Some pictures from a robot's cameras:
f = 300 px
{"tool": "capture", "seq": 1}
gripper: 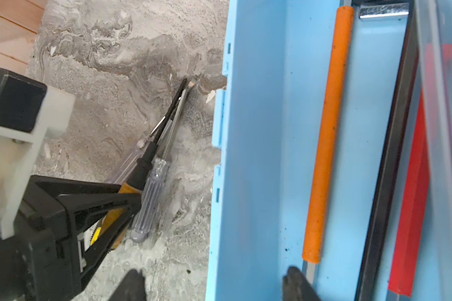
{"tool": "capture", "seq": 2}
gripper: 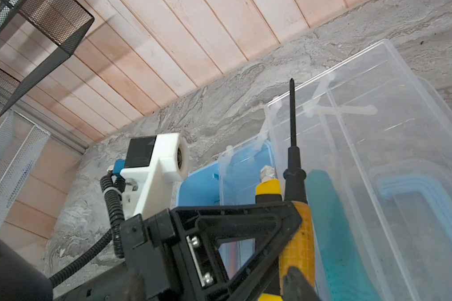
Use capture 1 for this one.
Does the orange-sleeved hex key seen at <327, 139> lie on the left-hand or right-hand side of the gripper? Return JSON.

{"result": "right"}

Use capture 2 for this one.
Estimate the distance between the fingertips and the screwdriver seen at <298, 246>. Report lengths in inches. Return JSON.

{"result_in": 4.2}

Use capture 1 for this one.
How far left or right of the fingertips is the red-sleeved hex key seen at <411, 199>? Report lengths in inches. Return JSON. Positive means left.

{"left_in": -4.3}

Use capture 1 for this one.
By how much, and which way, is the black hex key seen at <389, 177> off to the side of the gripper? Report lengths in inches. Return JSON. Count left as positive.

{"left_in": -4.0}

